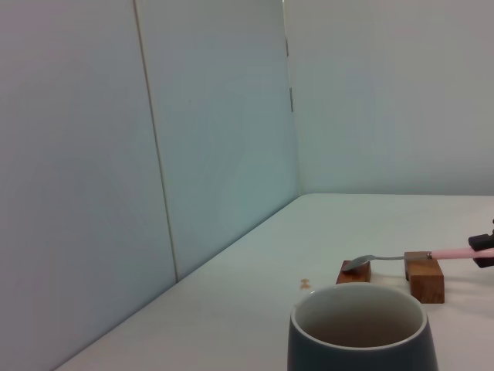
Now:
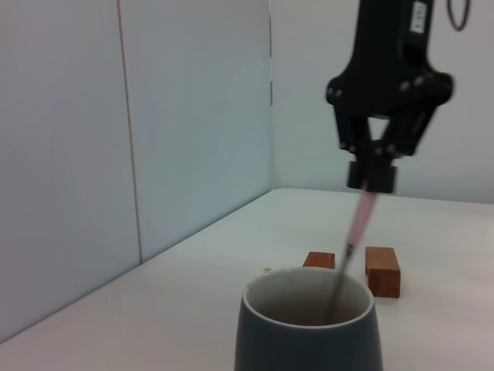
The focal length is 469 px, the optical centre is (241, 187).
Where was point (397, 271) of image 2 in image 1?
[441, 276]
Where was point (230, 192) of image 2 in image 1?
[258, 203]
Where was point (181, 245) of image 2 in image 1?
[214, 260]
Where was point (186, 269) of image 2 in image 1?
[223, 285]
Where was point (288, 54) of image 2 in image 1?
[306, 60]
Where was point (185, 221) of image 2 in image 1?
[217, 236]
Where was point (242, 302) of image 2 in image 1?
[291, 324]
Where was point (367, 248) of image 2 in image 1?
[405, 253]
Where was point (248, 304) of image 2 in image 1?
[298, 326]
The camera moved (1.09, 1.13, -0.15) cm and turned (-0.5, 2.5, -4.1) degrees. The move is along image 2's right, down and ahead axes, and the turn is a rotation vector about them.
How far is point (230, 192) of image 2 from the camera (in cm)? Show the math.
Match in image 1: (258, 203)
Lens distortion: small
With the camera's turn undone = (258, 203) rotated by (0.5, -2.5, 4.1) degrees = (237, 199)
Shift in x = 237 − 230 = 7 px, too small to triangulate
Depth ≈ 74.9 cm
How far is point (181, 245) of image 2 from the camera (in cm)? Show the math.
Match in image 1: (214, 260)
Lens distortion: small
With the camera's turn undone = (214, 260) rotated by (0.5, -2.5, 4.1) degrees = (188, 253)
Shift in y = 253 − 245 = 8 px, too small to triangulate
Depth ≈ 62.3 cm
